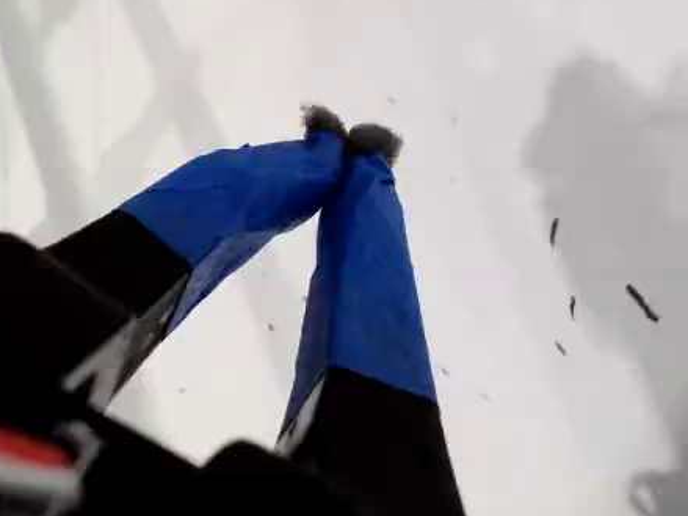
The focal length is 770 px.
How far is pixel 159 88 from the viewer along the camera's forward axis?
48.7 centimetres

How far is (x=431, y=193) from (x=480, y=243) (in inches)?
1.33

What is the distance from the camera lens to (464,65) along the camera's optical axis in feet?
1.080

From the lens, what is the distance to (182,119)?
47.0 centimetres

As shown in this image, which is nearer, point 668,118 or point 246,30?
point 668,118

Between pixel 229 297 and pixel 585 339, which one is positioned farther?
pixel 229 297

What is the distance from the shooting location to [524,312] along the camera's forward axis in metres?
0.314

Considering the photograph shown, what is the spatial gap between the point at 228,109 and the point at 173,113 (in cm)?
5.4

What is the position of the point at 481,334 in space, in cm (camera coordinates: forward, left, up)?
(32.8, -5.8, -3.2)

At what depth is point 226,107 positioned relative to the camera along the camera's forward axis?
441 mm

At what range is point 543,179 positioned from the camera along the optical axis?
1.006ft

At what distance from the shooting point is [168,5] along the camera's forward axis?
1.572 ft

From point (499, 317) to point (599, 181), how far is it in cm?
7.0

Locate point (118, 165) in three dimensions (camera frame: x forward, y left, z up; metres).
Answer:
(0.524, 0.155, 0.064)

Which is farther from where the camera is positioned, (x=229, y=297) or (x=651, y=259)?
(x=229, y=297)

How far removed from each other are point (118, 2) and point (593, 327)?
391 mm

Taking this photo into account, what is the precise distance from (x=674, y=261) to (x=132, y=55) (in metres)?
0.374

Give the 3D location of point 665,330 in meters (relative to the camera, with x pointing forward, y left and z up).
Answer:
(0.278, -0.114, -0.025)

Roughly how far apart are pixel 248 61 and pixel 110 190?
16.4 centimetres

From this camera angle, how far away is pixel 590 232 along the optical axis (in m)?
0.294

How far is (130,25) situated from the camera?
509 mm
